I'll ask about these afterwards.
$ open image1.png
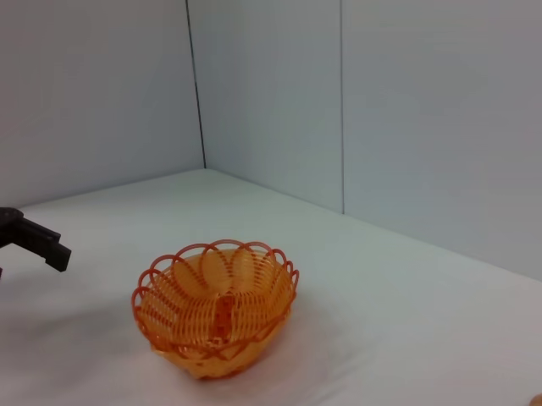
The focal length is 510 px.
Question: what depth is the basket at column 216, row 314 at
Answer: Somewhere near 16.6 inches.

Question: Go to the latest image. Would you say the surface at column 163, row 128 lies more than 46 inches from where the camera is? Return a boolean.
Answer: false

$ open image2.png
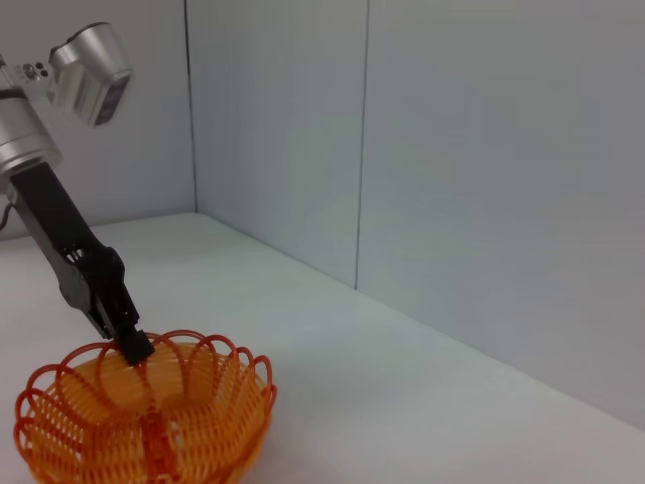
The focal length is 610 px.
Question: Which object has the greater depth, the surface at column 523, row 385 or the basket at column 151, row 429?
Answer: The surface at column 523, row 385.

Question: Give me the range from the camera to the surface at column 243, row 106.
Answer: Maybe 30.2 inches.

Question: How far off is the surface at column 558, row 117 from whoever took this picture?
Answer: It's about 16.9 inches away.

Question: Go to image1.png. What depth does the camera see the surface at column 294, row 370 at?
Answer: Looks like 15.0 inches.

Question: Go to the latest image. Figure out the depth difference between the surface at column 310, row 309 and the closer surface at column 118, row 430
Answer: The gap is 8.6 inches.

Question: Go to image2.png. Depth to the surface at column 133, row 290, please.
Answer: It's about 25.4 inches away.

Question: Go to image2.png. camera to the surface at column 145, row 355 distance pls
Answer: It's roughly 15.9 inches from the lens.

